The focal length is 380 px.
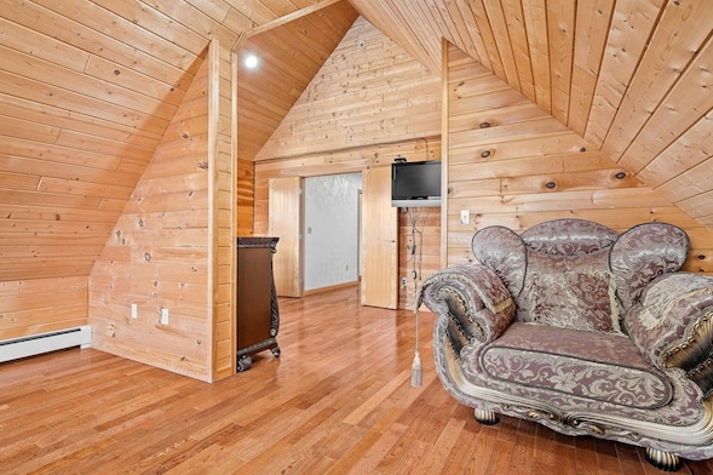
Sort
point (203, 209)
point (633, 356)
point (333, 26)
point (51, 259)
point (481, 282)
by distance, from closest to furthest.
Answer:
point (633, 356) → point (481, 282) → point (203, 209) → point (51, 259) → point (333, 26)

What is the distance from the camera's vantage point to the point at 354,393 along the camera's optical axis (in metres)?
2.33

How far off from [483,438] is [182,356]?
6.42 ft

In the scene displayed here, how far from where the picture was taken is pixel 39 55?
1923 millimetres

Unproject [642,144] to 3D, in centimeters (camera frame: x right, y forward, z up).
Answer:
(143, 192, 46)

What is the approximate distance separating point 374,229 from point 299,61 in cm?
246

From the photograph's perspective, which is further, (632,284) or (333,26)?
(333,26)

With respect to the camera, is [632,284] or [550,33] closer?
[550,33]

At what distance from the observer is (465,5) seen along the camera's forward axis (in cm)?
206

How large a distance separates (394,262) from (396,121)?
5.84ft

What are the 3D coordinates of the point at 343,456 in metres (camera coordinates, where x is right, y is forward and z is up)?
(-0.06, 1.66, -0.94)

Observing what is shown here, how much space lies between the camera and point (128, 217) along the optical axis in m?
3.00

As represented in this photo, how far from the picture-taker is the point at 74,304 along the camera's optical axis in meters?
3.27

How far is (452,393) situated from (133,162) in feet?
8.60

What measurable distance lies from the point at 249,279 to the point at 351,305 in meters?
2.60

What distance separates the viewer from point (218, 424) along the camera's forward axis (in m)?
1.92

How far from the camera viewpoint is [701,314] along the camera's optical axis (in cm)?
143

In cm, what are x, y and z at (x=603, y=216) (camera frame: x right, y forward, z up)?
(163, 253, 14)

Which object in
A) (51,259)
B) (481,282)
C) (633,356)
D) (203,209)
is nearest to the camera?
(633,356)

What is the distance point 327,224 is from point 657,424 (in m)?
5.41

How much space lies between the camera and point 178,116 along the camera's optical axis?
8.72 feet

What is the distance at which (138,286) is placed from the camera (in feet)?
9.50

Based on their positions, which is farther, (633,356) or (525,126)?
(525,126)
